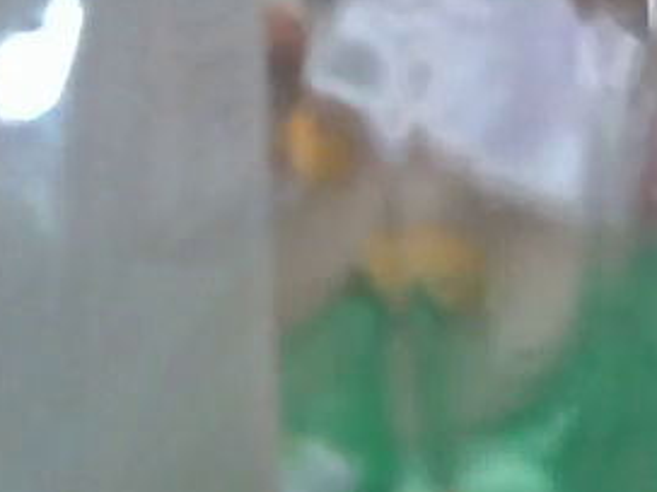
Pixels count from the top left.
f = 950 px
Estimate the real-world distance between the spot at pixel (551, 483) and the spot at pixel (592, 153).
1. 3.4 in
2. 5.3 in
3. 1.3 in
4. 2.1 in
1.
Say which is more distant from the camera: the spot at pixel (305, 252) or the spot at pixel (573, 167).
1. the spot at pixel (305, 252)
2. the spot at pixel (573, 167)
1.
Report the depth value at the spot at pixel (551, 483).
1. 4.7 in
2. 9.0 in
2.
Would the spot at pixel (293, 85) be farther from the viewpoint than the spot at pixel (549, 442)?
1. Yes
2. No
1.
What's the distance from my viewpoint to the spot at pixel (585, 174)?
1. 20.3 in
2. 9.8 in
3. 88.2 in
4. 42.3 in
2.
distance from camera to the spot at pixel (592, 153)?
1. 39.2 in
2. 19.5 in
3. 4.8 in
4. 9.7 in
4.
